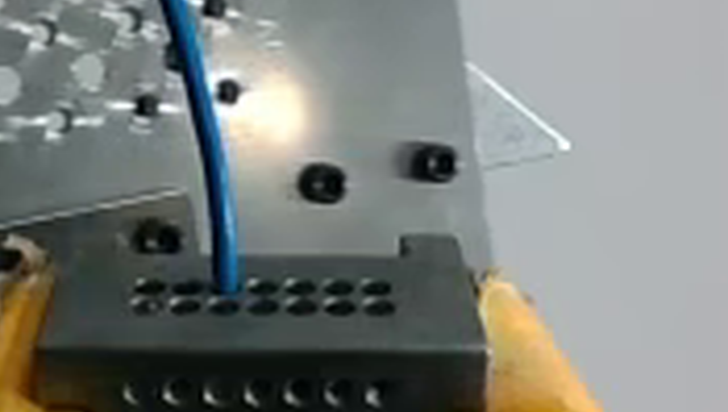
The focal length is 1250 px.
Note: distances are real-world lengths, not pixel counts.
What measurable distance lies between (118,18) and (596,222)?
149 millimetres

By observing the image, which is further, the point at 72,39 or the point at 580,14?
the point at 580,14

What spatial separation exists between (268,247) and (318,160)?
0.02 metres

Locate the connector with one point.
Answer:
(264, 322)

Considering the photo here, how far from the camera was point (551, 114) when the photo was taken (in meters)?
0.34

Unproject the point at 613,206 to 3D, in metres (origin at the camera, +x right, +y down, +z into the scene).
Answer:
(0.069, 0.000, 0.356)

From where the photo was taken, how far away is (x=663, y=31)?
356 millimetres

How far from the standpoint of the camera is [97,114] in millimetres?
275

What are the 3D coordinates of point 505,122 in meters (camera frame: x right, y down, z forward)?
(0.037, -0.022, 0.333)

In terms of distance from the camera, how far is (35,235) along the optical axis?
269 mm

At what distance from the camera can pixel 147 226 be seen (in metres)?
0.28

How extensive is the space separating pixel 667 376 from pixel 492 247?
7.0 centimetres

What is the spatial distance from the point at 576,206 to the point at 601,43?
4.5cm

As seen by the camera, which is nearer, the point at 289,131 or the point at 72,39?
the point at 72,39

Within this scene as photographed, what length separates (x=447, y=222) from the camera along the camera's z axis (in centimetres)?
31.0

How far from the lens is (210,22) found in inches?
11.16

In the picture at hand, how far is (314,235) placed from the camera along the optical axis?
0.976ft
